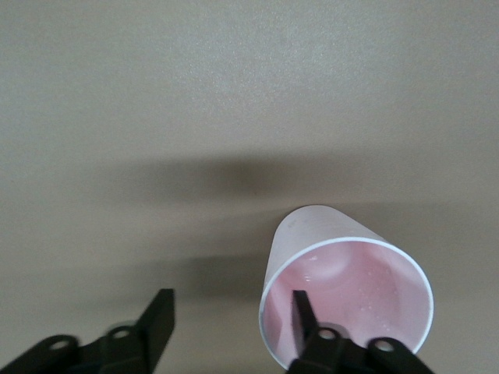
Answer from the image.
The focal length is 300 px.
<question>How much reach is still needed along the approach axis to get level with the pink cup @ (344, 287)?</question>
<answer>1.3in from the fingertips.</answer>
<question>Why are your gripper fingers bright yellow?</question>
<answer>The gripper fingers in view are actually black, not yellow.</answer>
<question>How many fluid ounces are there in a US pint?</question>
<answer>There are 16 US fluid ounces in a US pint.</answer>
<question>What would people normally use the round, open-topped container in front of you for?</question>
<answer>It's a cup, which is normally used for holding drinks.</answer>
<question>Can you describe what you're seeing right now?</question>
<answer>I see a cup with a white rim and a pink interior on a plain greyish-beige surface, with one of my two black gripper fingers reaching into its opening.</answer>
